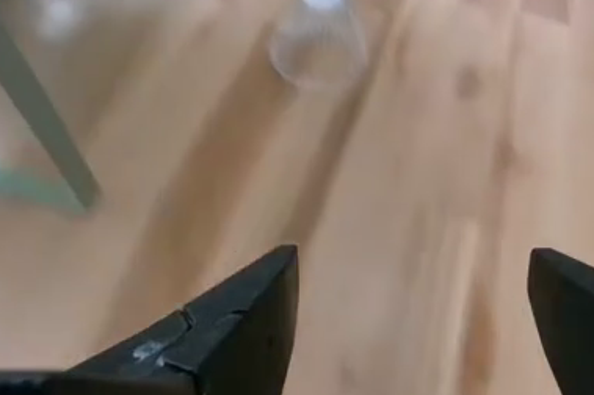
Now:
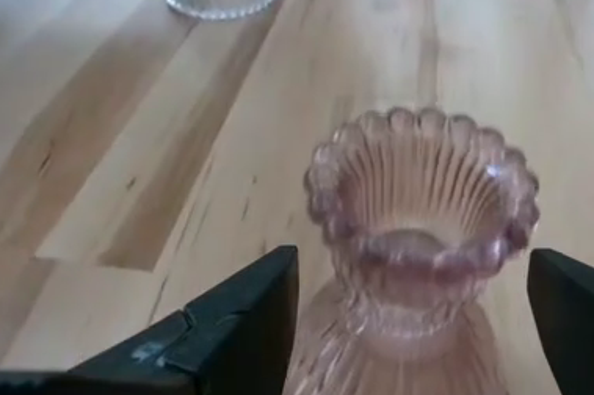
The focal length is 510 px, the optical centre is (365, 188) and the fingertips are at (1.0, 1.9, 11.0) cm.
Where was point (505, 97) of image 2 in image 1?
[559, 226]
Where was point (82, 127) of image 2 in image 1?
[201, 207]
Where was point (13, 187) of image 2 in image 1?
[150, 266]
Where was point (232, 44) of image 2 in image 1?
[326, 124]
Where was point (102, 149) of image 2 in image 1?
[218, 235]
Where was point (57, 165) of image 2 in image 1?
[183, 244]
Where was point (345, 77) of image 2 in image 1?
[424, 183]
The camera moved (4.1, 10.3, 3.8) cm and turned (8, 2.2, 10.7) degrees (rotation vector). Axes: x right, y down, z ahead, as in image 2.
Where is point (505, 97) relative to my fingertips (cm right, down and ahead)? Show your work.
Match in image 1: (559, 226)
Lens distortion: small
Without the rotation = (559, 226) rotated by (-8, -2.2, -10.7) degrees = (550, 262)
Disparity in y = 262 - 97 = 165 px
Pixels from centre = 262 - 188 = 74 px
Depth = (focal length × move down - pixels from centre × move ahead) / disparity = (510 × 10.3 - 74 × 3.8) / 165 = (5253 - 281.2) / 165 = 4971.8 / 165 = 30.1 cm
Right of the camera = (x - centre x) × depth / focal length = (505 - 365) × 30.1 / 510 = 8.3 cm
Down from the camera = (y - centre y) × depth / focal length = (97 - 188) × 30.1 / 510 = -5.4 cm
Offset = (right, down, depth) - fingertips = (8.3, -5.4, 30.1) - (1.0, 1.9, 11.0) = (7.3, -7.3, 19.1) cm
If I closed now, would that point be between the fingertips? no
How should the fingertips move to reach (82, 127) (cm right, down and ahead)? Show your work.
Match in image 1: (201, 207)
Lens distortion: small
Without the rotation = (201, 207) rotated by (-8, -2.2, -10.7) degrees = (189, 313)
Disparity in y = 313 - 127 = 186 px
Pixels from centre = 313 - 188 = 125 px
Depth = (focal length × move down - pixels from centre × move ahead) / disparity = (510 × 10.3 - 125 × 3.8) / 186 = (5253 - 475) / 186 = 4778 / 186 = 25.7 cm
Right of the camera = (x - centre x) × depth / focal length = (82 - 365) × 25.7 / 510 = -14.3 cm
Down from the camera = (y - centre y) × depth / focal length = (127 - 188) × 25.7 / 510 = -3.1 cm
Offset = (right, down, depth) - fingertips = (-14.3, -3.1, 25.7) - (1.0, 1.9, 11.0) = (-15.3, -5.0, 14.7) cm
If I closed now, would that point be between the fingertips? no
